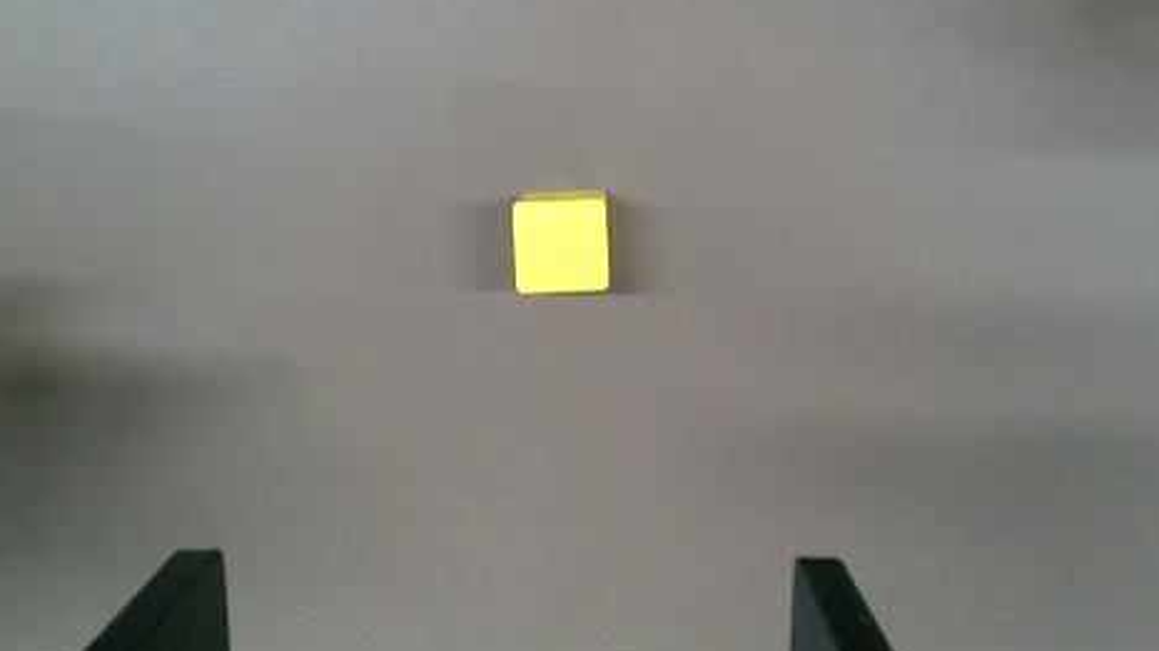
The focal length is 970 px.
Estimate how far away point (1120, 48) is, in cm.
53.3
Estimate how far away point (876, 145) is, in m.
0.548
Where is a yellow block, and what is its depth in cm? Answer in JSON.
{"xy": [562, 228], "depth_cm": 51.4}
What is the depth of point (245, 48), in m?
0.558
